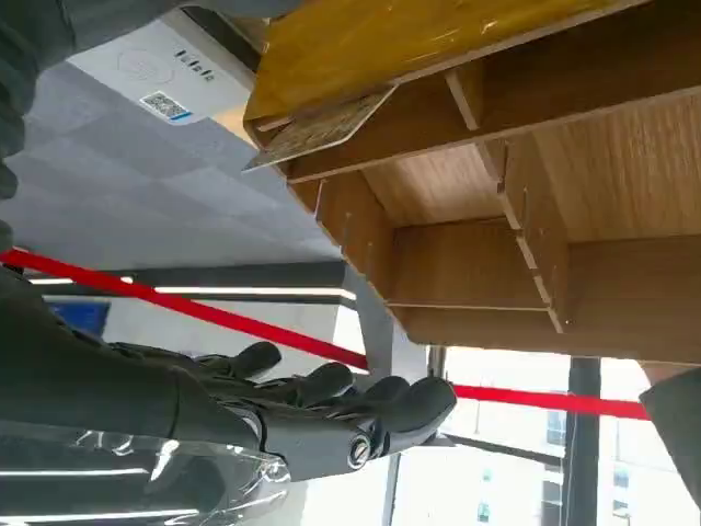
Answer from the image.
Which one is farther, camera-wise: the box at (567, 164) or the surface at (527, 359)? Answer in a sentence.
Out of the box at (567, 164) and the surface at (527, 359), the one further from the camera is the surface at (527, 359).
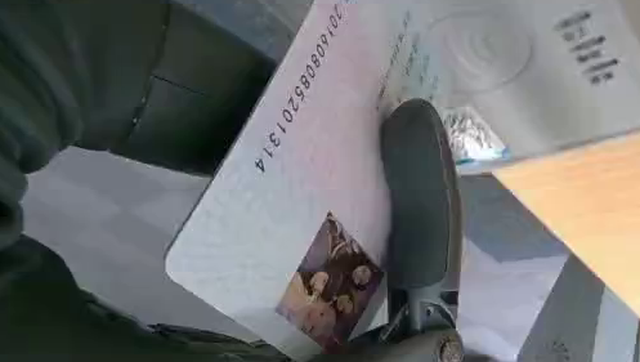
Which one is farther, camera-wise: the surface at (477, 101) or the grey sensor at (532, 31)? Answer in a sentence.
Out of the surface at (477, 101) and the grey sensor at (532, 31), the one further from the camera is the surface at (477, 101).
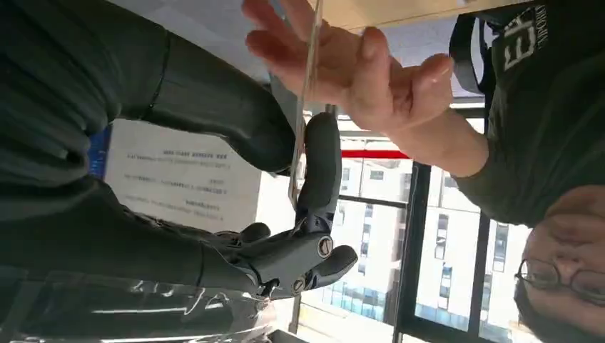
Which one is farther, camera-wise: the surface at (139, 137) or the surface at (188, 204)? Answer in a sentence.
Out of the surface at (139, 137) and the surface at (188, 204), the one further from the camera is the surface at (139, 137).
